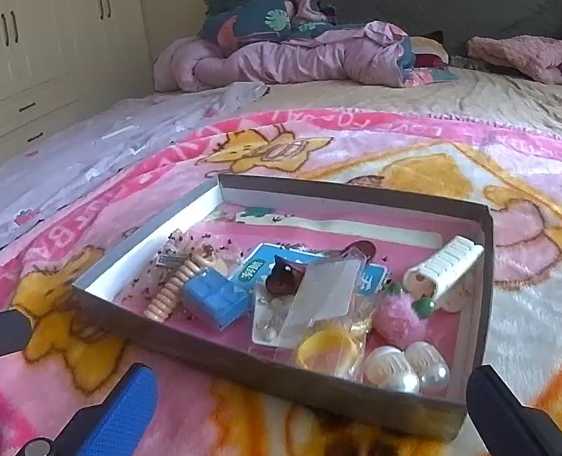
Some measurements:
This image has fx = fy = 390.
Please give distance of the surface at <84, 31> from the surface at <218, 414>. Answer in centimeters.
My estimate is 279.1 cm.
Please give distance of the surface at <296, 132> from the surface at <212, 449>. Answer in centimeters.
My estimate is 57.9 cm.
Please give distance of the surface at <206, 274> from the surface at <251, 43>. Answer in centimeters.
My estimate is 139.0 cm.
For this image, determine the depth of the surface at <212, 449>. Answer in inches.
It's 7.7 in away.
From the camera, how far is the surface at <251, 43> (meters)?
Maybe 1.429 m.
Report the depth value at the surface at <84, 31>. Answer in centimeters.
I'd estimate 216.0 cm.
